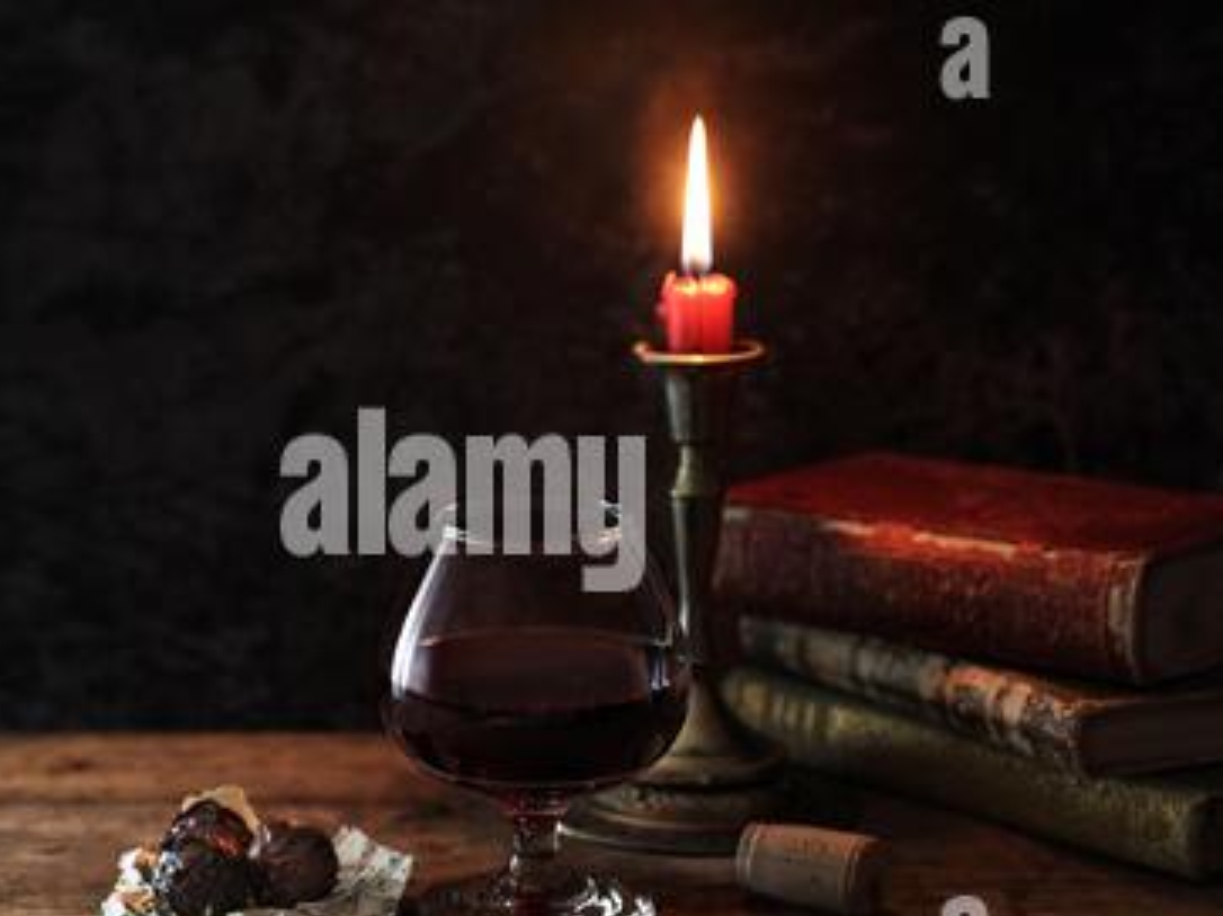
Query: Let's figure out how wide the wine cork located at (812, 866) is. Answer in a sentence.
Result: The physical width of the wine cork located at (812, 866) comes out to 2.2 cm.
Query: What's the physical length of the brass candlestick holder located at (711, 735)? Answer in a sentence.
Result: Measured along its longest side, the brass candlestick holder located at (711, 735) is about 15.4 cm.
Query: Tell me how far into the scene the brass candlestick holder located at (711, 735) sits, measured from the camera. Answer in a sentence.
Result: The brass candlestick holder located at (711, 735) lies at roughly 110.5 cm from the camera.
